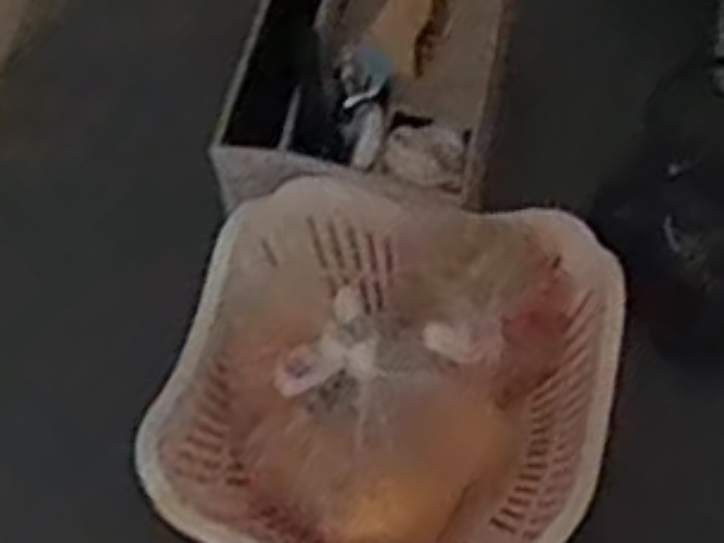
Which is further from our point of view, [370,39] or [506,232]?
[370,39]

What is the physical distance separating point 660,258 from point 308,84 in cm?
25.8

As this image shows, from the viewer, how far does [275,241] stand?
85.7cm

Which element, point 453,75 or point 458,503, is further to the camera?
point 453,75

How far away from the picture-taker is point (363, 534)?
2.462 feet

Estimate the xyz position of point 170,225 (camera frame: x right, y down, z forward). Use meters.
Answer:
(-0.202, -0.050, 1.444)

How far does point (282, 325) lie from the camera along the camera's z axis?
0.833 meters

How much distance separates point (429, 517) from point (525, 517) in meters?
0.065

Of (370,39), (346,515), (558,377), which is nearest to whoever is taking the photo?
(346,515)

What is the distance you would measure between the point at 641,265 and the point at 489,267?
10.4 centimetres

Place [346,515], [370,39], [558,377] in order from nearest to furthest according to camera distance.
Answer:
[346,515]
[558,377]
[370,39]

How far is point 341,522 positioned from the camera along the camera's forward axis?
29.41 inches

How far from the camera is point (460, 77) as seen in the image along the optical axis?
3.151 feet

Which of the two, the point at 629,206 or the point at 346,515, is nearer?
the point at 346,515

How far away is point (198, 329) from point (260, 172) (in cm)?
11.0

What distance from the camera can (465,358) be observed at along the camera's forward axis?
0.785 metres

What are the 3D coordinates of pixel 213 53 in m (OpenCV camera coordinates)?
(-0.151, -0.223, 1.372)

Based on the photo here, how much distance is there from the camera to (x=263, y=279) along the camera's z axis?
2.779ft

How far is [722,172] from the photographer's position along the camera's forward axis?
3.052ft

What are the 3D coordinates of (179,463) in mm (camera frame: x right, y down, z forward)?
(-107, 113, 819)

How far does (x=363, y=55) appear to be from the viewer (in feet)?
3.001

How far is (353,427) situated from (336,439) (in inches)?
0.51

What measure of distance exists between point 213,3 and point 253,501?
2.251ft
